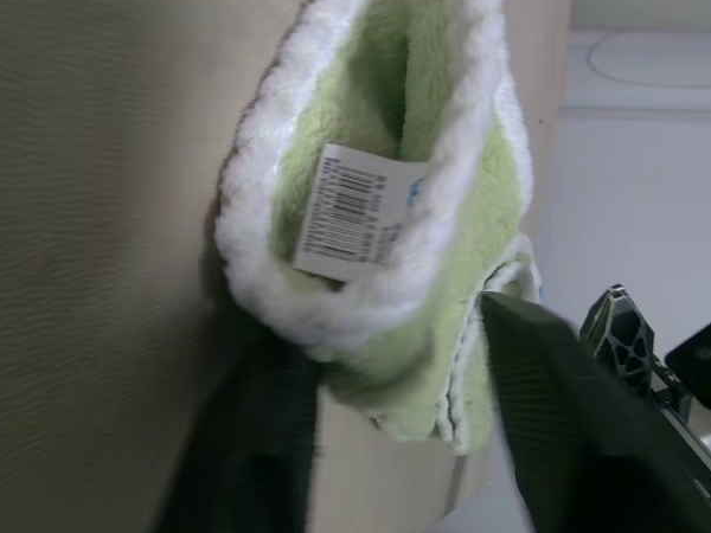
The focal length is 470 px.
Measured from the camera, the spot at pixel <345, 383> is 3.4 inches away.
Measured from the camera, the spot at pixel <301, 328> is 2.8 inches away.
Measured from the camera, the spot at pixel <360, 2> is 3.4 inches away.
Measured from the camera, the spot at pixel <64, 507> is 2.5 inches away.
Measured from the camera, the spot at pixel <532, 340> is 3.0 inches away.
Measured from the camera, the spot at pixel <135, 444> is 2.8 inches away.
